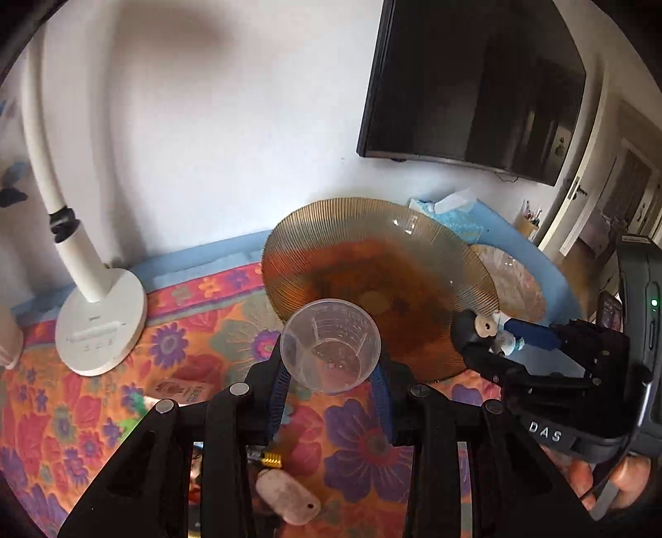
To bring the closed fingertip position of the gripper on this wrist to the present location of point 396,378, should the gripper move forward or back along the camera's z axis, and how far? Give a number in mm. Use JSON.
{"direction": "back", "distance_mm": 42}

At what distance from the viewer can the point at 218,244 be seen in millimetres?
352

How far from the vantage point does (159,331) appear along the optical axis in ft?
0.78

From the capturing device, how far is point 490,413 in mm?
60

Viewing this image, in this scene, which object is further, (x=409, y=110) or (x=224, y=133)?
(x=224, y=133)

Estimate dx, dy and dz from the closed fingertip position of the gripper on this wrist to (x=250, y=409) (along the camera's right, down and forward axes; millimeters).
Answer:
(-25, 8, -60)

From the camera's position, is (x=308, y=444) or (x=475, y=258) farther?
(x=475, y=258)

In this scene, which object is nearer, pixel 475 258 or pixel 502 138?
pixel 475 258

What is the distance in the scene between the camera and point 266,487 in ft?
0.48

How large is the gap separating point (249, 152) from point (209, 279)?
0.576ft

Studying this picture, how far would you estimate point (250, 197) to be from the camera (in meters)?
0.35

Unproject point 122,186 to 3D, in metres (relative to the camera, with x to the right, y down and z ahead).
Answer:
(-0.266, -0.116, 0.234)

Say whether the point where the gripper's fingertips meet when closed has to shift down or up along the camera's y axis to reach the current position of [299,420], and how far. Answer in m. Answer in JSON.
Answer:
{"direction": "down", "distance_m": 0.094}

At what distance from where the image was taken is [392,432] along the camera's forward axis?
6.7 cm

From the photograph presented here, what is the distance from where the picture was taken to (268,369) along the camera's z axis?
0.09 m

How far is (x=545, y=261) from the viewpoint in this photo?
1.136ft

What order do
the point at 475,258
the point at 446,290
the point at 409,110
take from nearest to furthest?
1. the point at 409,110
2. the point at 475,258
3. the point at 446,290

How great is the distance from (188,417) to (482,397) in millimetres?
290

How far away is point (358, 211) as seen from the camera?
352 mm

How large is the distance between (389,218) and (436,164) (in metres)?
0.23

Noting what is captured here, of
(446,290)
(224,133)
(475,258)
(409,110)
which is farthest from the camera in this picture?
(446,290)

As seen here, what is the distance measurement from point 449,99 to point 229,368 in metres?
0.41

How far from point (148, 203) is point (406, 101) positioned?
1.157 ft

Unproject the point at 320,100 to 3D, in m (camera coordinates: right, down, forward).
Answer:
(-0.011, -0.240, 0.287)

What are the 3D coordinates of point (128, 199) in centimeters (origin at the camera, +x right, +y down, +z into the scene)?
(-26.6, -10.3, 25.0)

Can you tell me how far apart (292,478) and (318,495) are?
0.03 meters

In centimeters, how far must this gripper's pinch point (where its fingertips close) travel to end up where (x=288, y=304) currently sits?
12.4
